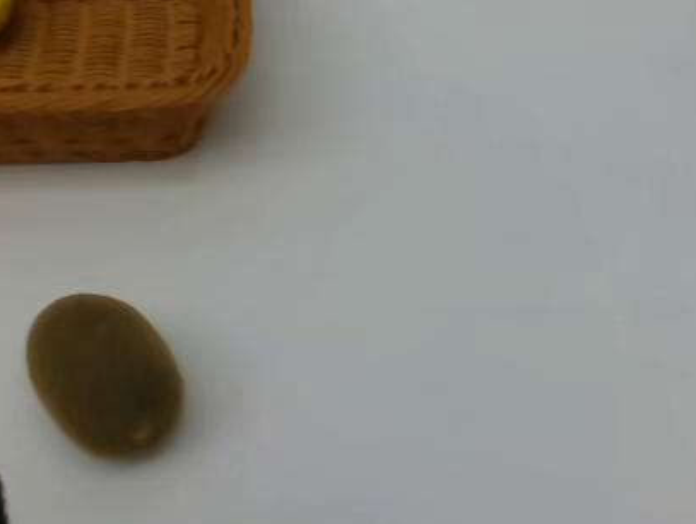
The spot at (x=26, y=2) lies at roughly 64 centimeters from the camera.
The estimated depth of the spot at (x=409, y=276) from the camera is 50 centimeters.
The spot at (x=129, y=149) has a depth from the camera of 54 centimeters.
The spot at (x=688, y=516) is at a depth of 41 centimeters.
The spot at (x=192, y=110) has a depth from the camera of 51 centimeters.
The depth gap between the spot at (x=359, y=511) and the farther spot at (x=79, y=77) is 18 centimeters.
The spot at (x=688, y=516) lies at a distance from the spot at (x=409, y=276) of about 16 centimeters.
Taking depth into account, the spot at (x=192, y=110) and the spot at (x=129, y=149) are 5 centimeters apart.
